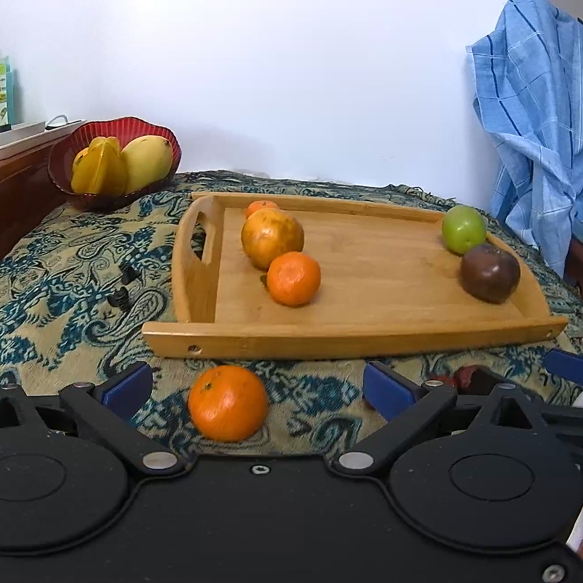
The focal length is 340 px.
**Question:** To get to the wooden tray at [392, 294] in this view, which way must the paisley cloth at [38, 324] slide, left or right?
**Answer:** right

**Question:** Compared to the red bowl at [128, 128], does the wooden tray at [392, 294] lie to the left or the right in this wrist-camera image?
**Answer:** right

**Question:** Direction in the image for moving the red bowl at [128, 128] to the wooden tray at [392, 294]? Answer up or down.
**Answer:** down

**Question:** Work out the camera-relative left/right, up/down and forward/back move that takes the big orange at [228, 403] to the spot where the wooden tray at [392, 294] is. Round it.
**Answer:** right: 5 inches, up: 2 inches, forward: 5 inches

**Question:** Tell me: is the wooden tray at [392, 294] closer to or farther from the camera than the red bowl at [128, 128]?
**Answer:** closer

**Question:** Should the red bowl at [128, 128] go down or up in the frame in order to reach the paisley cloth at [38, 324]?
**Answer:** down

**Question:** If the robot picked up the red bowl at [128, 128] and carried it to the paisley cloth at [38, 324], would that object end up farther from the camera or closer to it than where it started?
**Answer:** closer

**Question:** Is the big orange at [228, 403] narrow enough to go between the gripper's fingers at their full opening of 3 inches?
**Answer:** yes

